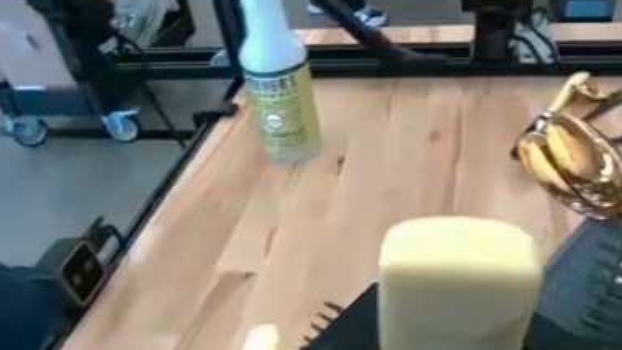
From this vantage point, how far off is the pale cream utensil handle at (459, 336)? Approximately 0.069m
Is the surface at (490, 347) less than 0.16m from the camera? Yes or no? Yes
